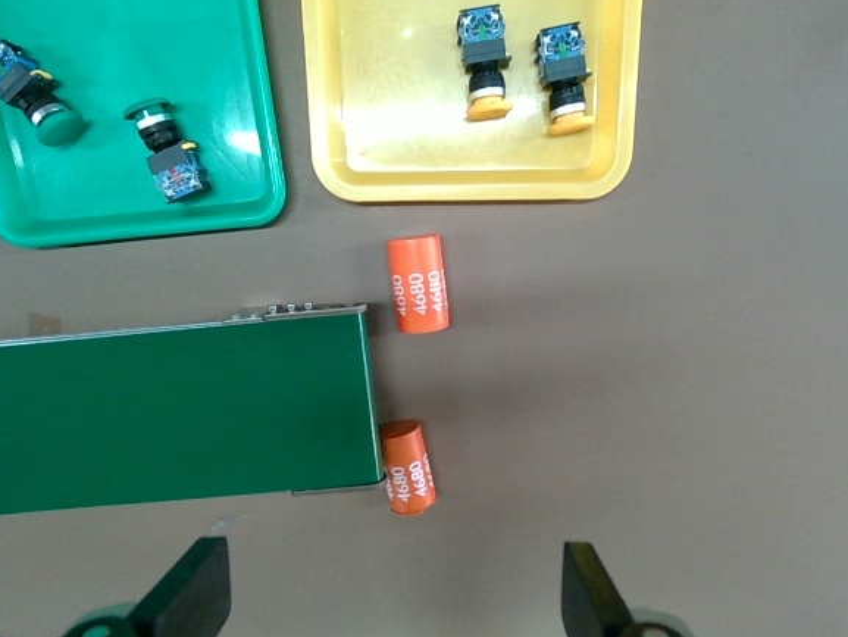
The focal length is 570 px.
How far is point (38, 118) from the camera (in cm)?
44.9
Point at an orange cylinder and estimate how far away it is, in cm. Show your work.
Position in the image: (416, 268)
Endpoints: (412, 238), (424, 333)
Size in pixels = sqrt((424 - 412)^2 + (333 - 238)^2) = 96 px
Physical size ≈ 8.0 cm
Distance = focal length * physical size / size in pixels = 570 * 8.0 / 96 = 47.5 cm
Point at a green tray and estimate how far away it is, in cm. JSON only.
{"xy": [116, 50], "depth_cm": 46.8}
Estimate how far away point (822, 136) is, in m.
0.50
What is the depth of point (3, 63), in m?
0.44
